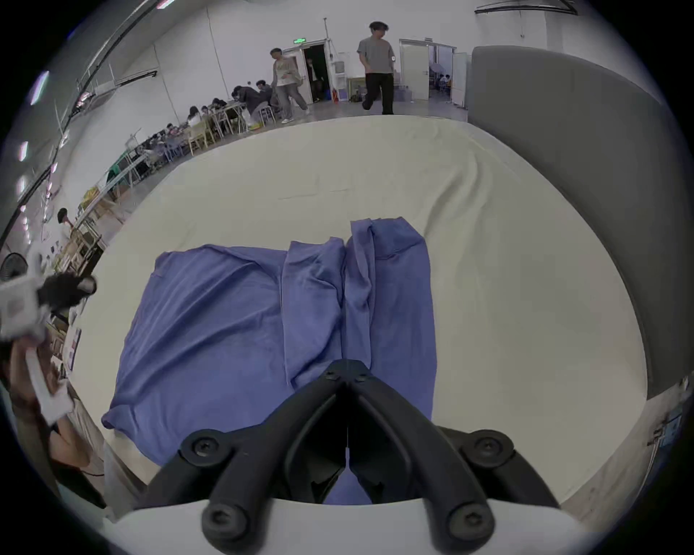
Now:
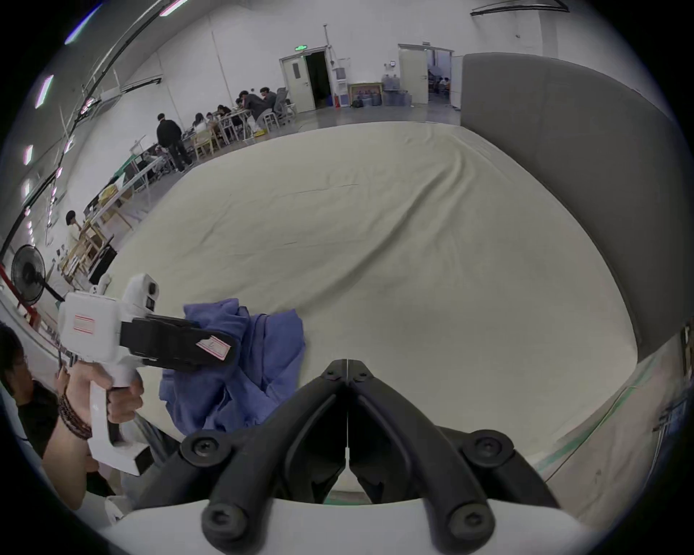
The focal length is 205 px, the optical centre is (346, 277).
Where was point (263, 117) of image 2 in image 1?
[258, 110]
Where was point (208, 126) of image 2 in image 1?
[202, 119]
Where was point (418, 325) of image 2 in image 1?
[431, 406]
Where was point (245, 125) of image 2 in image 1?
[240, 118]
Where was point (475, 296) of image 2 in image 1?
[504, 359]
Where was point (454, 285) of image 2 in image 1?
[480, 344]
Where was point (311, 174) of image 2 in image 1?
[298, 174]
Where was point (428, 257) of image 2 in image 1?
[448, 301]
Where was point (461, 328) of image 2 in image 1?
[484, 406]
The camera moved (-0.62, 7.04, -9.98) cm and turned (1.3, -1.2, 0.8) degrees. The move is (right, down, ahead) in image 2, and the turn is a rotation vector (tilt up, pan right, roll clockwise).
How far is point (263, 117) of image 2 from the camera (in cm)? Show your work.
Same point in image 1: (258, 110)
Lens distortion: too large to triangulate
Depth ≈ 343.2 cm
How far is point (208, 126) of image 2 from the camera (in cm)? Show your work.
Same point in image 1: (202, 119)
Lens distortion: too large to triangulate
Depth ≈ 332.2 cm
